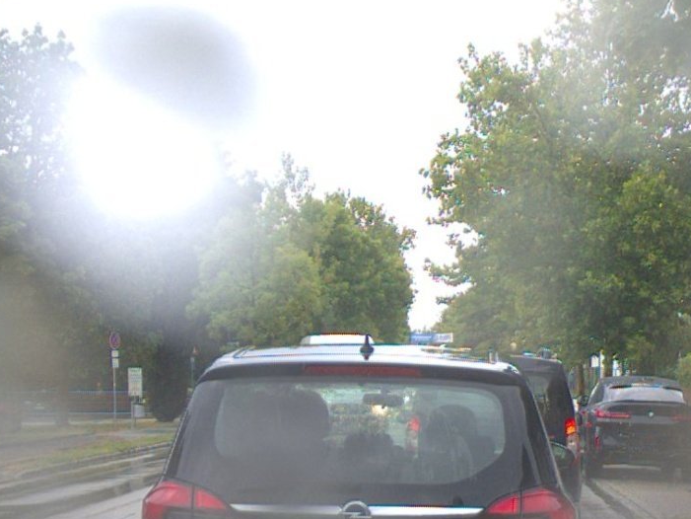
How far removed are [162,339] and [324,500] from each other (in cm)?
5636

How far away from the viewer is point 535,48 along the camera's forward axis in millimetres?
38389

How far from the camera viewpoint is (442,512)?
5641 mm

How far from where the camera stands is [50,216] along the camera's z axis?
136 feet

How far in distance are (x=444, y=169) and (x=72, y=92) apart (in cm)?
999

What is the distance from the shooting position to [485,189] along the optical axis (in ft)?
125

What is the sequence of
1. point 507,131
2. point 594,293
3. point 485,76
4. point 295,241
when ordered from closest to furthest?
point 594,293, point 507,131, point 485,76, point 295,241

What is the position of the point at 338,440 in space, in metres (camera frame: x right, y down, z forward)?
(-0.03, 0.62, 5.76)

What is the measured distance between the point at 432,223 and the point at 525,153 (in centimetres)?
680

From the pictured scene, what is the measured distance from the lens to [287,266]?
5681 centimetres

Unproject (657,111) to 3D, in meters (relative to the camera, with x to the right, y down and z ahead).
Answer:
(7.43, -3.37, 37.76)

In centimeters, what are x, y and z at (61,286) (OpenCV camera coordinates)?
(-708, 68, 4086)

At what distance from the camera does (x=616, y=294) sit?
36.2 metres

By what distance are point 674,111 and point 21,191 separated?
659 inches

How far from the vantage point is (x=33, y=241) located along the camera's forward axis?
40.7m

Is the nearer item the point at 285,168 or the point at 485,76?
the point at 485,76

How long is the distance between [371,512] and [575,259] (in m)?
33.7

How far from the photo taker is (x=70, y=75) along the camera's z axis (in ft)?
139

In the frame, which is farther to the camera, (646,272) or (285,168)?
(285,168)

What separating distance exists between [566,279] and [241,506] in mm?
35155

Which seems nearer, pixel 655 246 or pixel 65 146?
pixel 655 246

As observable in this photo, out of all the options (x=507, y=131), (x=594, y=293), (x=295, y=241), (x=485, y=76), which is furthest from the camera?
(x=295, y=241)

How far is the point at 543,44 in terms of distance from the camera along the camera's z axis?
4155 cm
